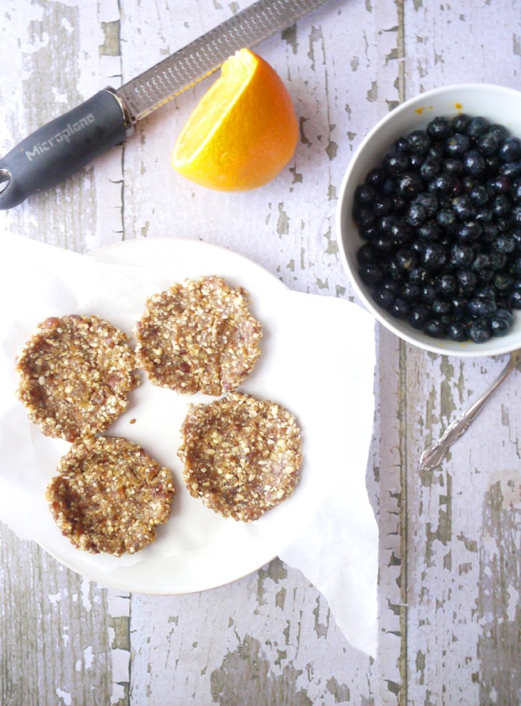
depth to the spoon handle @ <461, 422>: 0.580 metres
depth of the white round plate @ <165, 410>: 0.577 metres
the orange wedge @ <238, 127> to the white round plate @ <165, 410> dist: 0.192 metres
